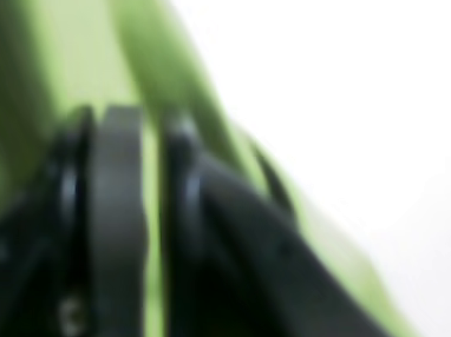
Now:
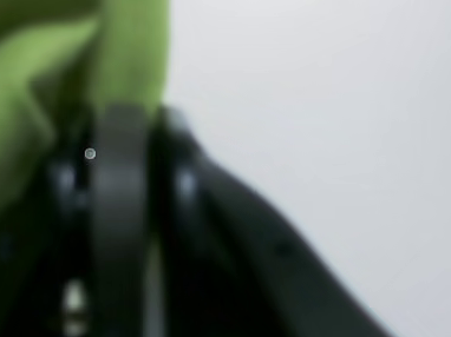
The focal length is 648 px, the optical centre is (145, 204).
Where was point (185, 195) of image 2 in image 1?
on the gripper
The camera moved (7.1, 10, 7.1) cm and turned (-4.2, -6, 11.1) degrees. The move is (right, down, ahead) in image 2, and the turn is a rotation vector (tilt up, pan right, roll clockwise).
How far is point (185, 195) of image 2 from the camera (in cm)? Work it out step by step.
Match in image 1: it moves with the camera, so can't triangulate
Depth by eye ≈ 9.3 cm
